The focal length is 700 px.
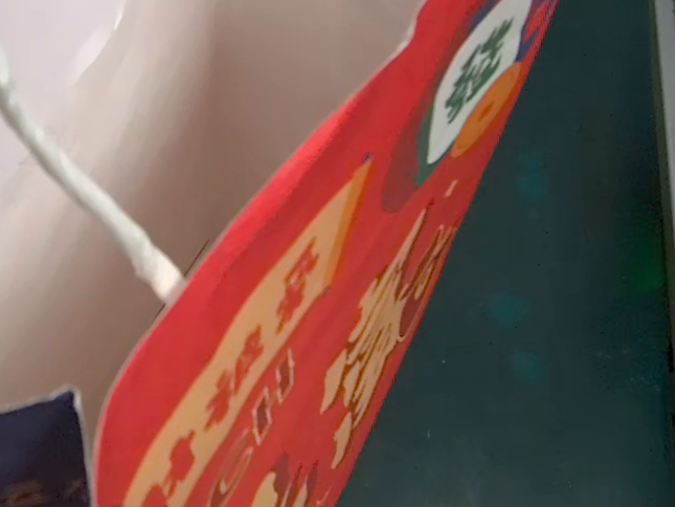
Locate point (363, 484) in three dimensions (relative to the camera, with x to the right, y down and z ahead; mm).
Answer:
(6, 94, 345)

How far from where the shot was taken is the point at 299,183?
0.10 metres

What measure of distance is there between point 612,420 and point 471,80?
25.9 centimetres

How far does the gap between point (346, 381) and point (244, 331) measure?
0.339ft

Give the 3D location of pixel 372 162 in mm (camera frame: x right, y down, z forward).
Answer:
(5, -15, 127)

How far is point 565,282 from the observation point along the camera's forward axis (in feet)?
1.36

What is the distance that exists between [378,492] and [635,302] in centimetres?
16.2

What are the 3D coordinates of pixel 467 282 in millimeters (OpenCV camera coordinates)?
(59, 11, 404)

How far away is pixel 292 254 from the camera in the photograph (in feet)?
0.37

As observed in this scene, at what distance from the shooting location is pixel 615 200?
446 millimetres

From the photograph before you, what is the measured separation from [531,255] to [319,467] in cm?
22.2

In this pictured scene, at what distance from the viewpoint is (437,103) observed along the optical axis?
0.491ft

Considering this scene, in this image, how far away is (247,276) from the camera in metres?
0.10

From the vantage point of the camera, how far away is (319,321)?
0.15m

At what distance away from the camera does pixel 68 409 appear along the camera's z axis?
6.8 centimetres

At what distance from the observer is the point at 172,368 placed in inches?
3.35
